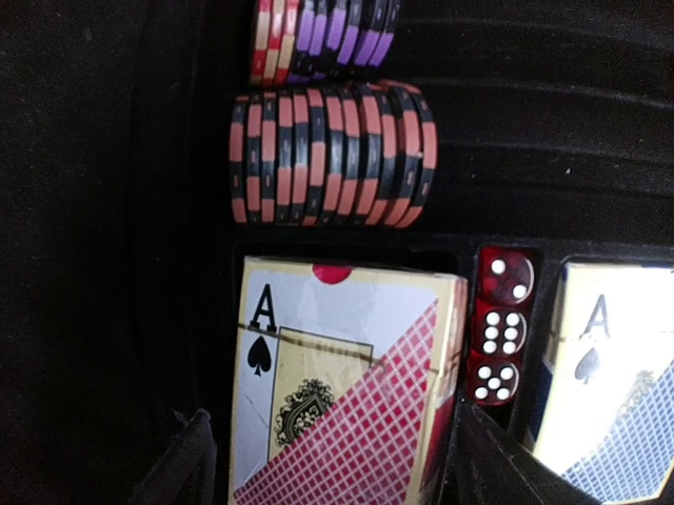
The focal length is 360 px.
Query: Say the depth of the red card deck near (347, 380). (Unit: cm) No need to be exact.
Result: 9 cm
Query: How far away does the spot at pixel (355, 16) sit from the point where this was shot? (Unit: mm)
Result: 79 mm
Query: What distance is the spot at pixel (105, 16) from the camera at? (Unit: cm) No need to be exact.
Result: 9 cm
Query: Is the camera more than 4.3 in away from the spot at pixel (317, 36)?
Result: No
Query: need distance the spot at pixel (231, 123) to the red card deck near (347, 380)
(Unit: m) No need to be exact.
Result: 0.07 m
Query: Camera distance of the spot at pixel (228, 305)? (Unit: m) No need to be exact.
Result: 0.11 m
